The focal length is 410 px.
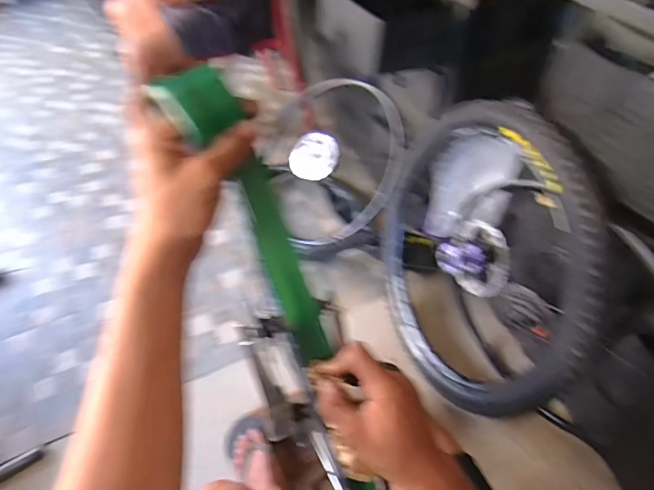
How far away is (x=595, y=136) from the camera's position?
0.684m

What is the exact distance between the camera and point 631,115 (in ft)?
2.042

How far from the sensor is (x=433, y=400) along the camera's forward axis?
1.109m

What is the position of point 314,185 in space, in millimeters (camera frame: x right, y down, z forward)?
(-46, -228, 1582)

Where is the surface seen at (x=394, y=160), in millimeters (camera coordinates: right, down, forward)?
(209, -262, 1275)

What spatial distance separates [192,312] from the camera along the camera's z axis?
4.022ft

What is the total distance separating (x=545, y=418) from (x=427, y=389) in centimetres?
28.7

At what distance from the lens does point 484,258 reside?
3.113 feet

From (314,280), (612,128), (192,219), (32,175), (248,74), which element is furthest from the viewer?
(248,74)

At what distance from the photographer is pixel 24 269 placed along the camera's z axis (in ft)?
4.976

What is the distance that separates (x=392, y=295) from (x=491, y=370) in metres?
0.337

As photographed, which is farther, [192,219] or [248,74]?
[248,74]

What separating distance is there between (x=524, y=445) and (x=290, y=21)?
1.758m

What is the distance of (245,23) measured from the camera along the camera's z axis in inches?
59.59

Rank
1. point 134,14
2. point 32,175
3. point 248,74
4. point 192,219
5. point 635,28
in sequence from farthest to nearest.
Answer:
point 248,74
point 32,175
point 134,14
point 635,28
point 192,219

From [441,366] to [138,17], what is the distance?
1.573m

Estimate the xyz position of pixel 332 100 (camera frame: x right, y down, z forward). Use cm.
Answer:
(2.4, -61.6, 176.0)

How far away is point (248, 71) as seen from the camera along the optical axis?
218.7cm

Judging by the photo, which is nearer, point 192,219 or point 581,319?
point 192,219

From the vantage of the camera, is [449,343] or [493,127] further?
[449,343]

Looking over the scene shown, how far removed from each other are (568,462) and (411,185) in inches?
31.04

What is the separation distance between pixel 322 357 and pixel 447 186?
85.2 centimetres

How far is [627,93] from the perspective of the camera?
0.621 meters
